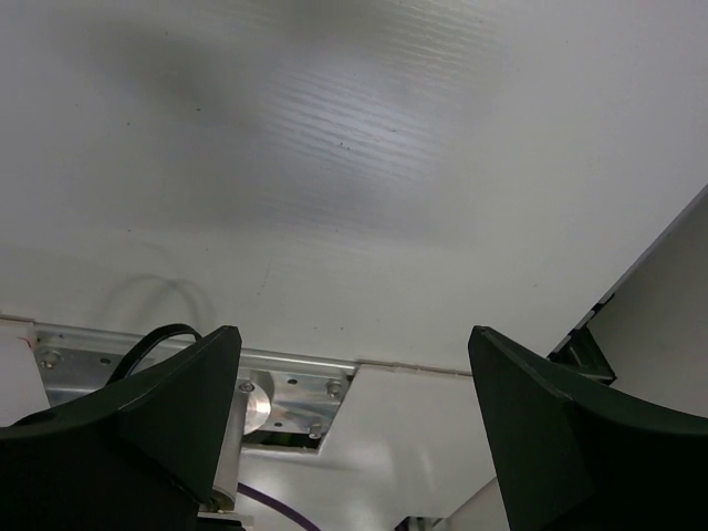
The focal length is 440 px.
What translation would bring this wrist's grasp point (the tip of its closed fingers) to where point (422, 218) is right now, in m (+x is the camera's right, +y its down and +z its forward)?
(0.034, -0.049, 0.080)

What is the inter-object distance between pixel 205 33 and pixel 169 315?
16.5 cm

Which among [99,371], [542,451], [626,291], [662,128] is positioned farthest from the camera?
[626,291]

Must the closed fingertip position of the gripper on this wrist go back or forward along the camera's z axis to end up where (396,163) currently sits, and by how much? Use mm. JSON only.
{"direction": "forward", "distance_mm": 57}

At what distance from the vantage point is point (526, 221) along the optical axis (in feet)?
0.777

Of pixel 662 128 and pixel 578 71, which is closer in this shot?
pixel 578 71

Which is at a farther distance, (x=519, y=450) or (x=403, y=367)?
(x=403, y=367)

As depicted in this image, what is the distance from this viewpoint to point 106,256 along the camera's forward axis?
22.9cm

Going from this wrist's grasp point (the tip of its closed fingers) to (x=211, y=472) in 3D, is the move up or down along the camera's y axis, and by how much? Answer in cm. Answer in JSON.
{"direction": "down", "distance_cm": 3.5}

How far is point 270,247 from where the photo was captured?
0.234m

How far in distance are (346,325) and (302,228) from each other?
8.2cm

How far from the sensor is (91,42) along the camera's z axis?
0.162 metres

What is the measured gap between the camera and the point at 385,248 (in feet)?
0.791

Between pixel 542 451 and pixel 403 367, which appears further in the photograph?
pixel 403 367

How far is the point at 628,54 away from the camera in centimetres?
18.1

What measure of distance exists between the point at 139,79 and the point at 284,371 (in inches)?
7.65

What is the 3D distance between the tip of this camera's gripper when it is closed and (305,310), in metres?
0.124

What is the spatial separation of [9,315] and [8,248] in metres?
0.056

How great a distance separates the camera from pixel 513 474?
0.354ft

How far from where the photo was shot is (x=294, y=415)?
0.975ft

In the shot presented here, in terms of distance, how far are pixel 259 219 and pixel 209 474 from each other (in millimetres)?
132

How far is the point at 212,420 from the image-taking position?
4.74 inches

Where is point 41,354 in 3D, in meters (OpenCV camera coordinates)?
(-0.197, 0.051, 0.264)

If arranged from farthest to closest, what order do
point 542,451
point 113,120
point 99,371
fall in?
1. point 99,371
2. point 113,120
3. point 542,451

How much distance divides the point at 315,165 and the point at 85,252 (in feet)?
0.431

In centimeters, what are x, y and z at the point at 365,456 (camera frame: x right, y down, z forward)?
(0.3, 17.0, 39.7)

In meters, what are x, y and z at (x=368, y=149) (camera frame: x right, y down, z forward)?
(0.003, -0.056, 0.201)
